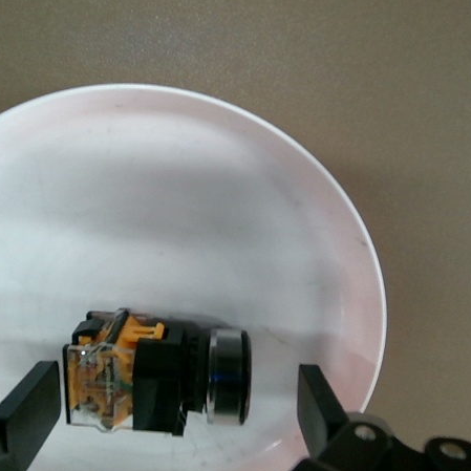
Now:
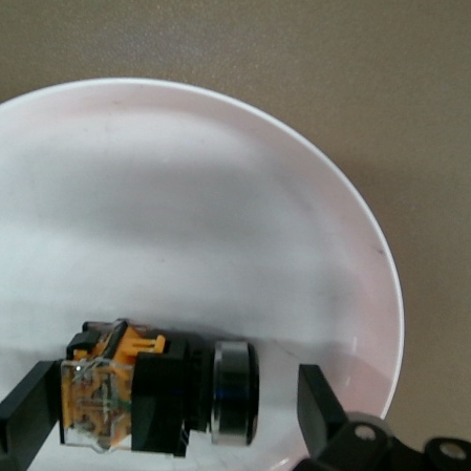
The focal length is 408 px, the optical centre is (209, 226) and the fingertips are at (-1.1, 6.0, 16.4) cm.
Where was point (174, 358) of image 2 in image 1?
[173, 344]
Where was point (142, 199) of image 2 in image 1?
[142, 197]
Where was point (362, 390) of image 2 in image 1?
[348, 375]
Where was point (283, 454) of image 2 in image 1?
[276, 437]
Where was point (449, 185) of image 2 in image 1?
[429, 182]
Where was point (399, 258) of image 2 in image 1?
[381, 251]
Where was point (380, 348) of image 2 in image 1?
[365, 336]
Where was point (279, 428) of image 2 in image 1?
[272, 412]
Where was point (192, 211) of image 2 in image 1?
[189, 207]
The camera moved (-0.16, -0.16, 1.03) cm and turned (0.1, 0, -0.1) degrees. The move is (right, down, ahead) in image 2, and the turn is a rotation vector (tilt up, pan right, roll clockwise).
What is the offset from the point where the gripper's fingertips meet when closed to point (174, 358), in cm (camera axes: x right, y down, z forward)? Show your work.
Match in image 1: (173, 344)
Lens distortion: small
Corrected for the turn = (173, 344) rotated by (-0.1, 0, 0.1) degrees = (173, 345)
Parallax in y = 345 - 358 = -13 px
Pixels from centre = 345 - 226 = 119 px
Depth = (focal length * move down - pixels from centre * move ahead) / parallax = (408 * (-0.16) - 119 * 1.03) / (-13) = (-65.28 - 122.57) / (-13) = -187.85 / (-13) = 14.4 cm
Right of the camera = (x - centre x) * depth / focal length = (174 - 209) * 14.4 / 408 = -1.2 cm
Down from the camera = (y - centre y) * depth / focal length = (358 - 226) * 14.4 / 408 = 4.7 cm
Offset = (right, down, depth) - fingertips = (-1.2, 4.7, 14.4) - (-1.1, 6.0, 16.4) = (-0.1, -1.3, -2.0) cm
Is that point where the fingertips would close? maybe
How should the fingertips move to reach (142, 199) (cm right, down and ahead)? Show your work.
Match in image 1: (142, 197)
Lens distortion: small
Corrected for the turn = (142, 197) rotated by (-0.1, 0, 0.1) degrees = (142, 198)
Parallax in y = 198 - 199 = -1 px, too small to triangulate
Estimated depth ≈ 14.5 cm
Right of the camera = (x - centre x) * depth / focal length = (142 - 209) * 14.5 / 408 = -2.4 cm
Down from the camera = (y - centre y) * depth / focal length = (199 - 226) * 14.5 / 408 = -1.0 cm
Offset = (right, down, depth) - fingertips = (-2.4, -1.0, 14.5) - (-1.1, 6.0, 16.4) = (-1.3, -7.0, -1.9) cm
Is that point where the fingertips would close? no
